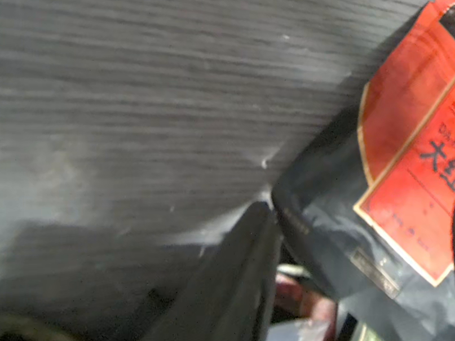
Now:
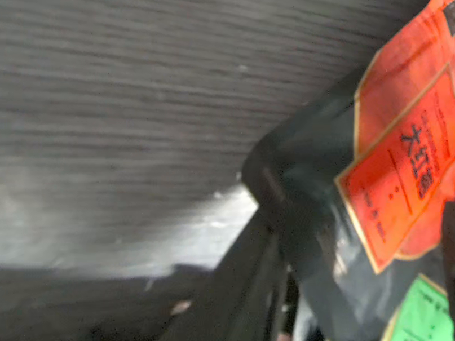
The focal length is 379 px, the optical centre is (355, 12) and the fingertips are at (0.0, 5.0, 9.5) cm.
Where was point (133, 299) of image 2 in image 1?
[187, 264]
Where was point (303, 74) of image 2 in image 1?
[345, 44]
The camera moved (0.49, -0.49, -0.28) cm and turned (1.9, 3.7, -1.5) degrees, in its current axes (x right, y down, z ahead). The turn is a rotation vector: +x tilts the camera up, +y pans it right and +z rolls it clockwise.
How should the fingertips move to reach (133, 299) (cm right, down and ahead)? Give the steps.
In image 1: (187, 264)
Lens distortion: small, but non-square pixels can throw off triangulation
Depth by eye: about 9.6 cm
Right of the camera: about -5.6 cm
Down from the camera: about 6.8 cm
From the fingertips = (right, down, depth) - fingertips = (-5.6, 6.8, 9.6) - (0.0, 5.0, 9.5) = (-5.6, 1.8, 0.1) cm
Between the fingers? no
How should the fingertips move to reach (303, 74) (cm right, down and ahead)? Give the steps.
In image 1: (345, 44)
Lens distortion: small, but non-square pixels can throw off triangulation
Depth by eye: about 10.8 cm
Right of the camera = (x - centre x) * depth / focal length = (303 - 355) * 10.8 / 379 = -1.5 cm
Down from the camera = (y - centre y) * depth / focal length = (74 - 12) * 10.8 / 379 = 1.8 cm
From the fingertips = (right, down, depth) - fingertips = (-1.5, 1.8, 10.8) - (0.0, 5.0, 9.5) = (-1.5, -3.2, 1.3) cm
Between the fingers? no
